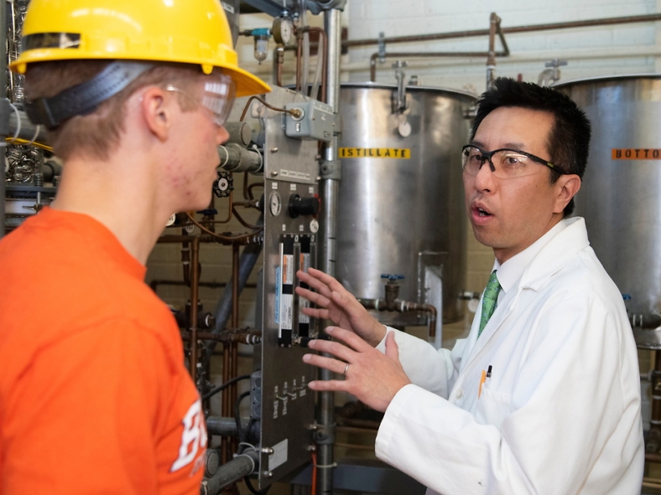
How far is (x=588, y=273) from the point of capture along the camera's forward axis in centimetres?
129

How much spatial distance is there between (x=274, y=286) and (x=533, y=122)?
860 millimetres

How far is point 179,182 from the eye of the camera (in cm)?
81

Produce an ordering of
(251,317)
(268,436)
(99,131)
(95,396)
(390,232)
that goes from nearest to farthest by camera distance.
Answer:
(95,396) → (99,131) → (268,436) → (390,232) → (251,317)

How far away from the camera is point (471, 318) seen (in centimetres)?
317

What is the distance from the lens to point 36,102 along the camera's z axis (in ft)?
2.63

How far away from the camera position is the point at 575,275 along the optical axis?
50.7 inches

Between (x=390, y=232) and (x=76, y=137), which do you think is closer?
(x=76, y=137)

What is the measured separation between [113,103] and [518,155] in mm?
918

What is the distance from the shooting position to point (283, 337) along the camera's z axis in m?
2.07

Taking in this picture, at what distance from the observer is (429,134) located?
8.62ft

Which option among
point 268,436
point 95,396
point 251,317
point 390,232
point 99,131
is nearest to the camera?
point 95,396

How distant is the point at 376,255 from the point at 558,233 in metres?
1.20

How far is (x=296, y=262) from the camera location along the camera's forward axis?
2.11 meters

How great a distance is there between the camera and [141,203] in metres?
0.78

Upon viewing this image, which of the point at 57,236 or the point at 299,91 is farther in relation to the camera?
the point at 299,91

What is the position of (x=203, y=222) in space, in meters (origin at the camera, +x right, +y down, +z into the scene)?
(-0.47, -0.09, 2.79)

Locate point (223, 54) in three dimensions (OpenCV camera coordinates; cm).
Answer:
(-12, -22, 86)

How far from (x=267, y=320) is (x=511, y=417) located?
0.98 m

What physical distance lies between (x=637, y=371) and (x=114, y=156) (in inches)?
38.4

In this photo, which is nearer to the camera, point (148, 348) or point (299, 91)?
point (148, 348)

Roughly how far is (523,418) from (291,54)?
2609 mm

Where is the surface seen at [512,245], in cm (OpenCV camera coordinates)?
(37, 0, 150)
